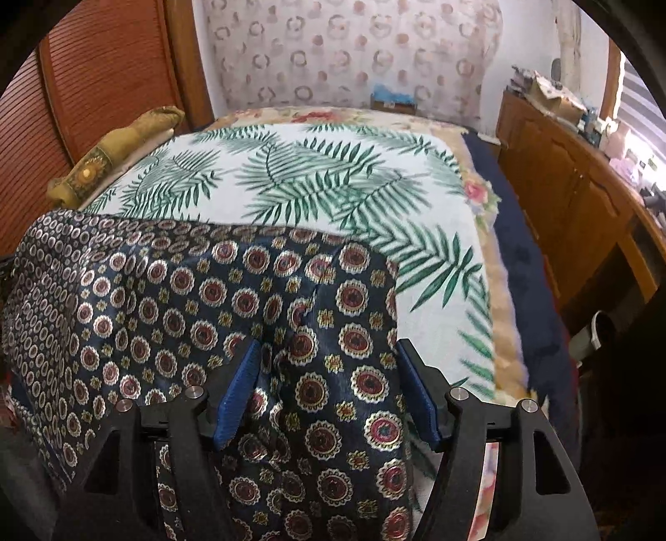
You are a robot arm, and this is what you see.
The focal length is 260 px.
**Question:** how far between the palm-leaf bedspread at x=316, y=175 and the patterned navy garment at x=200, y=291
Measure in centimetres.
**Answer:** 16.6 centimetres

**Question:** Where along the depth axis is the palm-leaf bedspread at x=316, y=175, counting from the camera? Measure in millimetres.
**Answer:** 241 millimetres

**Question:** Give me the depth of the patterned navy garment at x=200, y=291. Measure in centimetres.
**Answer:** 13.1 centimetres

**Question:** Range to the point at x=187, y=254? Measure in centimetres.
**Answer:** 14.2 centimetres

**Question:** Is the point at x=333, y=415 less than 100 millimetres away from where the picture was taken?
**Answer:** yes

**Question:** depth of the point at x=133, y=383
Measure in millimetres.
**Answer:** 105 millimetres

